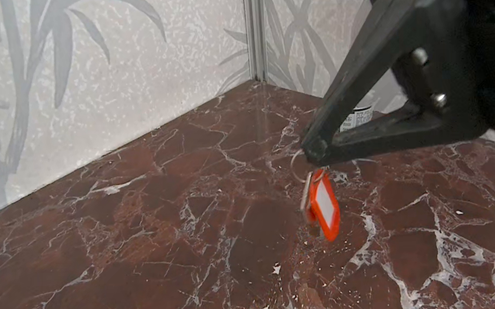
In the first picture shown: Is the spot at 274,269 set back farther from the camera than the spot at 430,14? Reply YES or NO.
YES
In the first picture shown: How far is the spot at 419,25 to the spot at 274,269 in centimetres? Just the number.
30.5
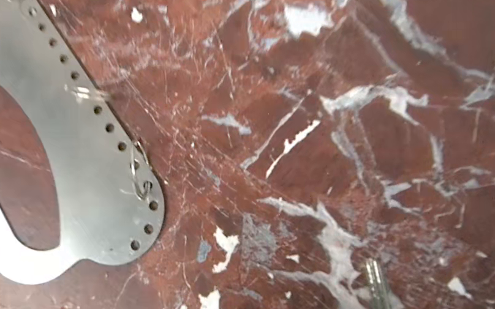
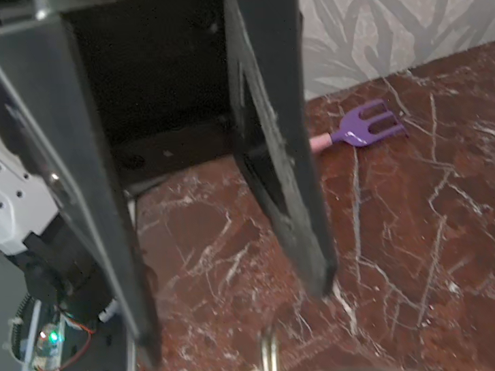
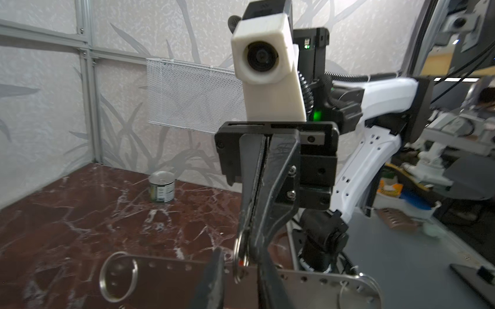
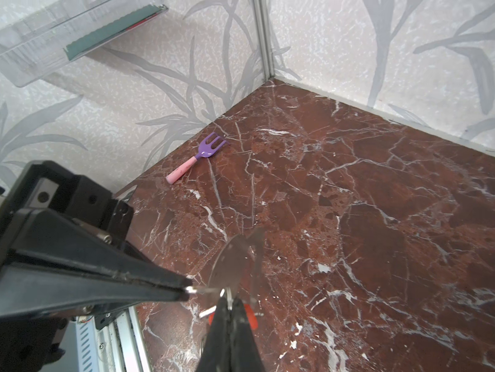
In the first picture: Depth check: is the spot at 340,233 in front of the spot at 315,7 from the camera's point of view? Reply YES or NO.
YES
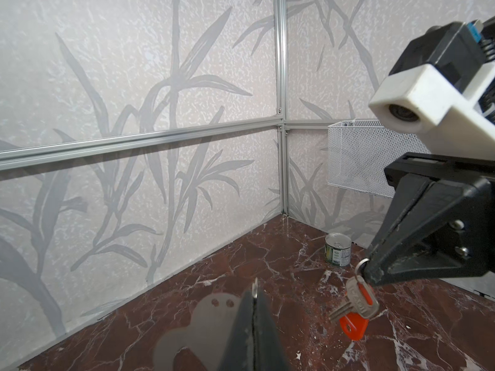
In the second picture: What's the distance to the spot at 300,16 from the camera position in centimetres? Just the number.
19.8
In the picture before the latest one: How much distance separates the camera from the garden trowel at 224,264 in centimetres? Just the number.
42.6
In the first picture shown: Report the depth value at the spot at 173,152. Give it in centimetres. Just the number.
63.2
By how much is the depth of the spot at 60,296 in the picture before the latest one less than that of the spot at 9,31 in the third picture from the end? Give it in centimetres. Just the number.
33.4
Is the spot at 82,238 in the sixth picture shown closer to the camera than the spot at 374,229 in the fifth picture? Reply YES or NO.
NO
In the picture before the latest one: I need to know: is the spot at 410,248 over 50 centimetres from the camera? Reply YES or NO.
NO
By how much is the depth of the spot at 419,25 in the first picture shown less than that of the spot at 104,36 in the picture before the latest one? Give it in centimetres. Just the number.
27.1
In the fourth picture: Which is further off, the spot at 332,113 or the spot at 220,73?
spot at 220,73
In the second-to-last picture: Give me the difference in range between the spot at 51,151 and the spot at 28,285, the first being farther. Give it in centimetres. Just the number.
45.5
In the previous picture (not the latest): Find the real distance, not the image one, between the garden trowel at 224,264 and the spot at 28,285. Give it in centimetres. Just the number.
36.5
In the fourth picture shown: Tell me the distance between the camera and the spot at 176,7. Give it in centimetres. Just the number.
59.3
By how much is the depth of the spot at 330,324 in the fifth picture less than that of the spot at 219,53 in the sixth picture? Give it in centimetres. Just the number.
31.4
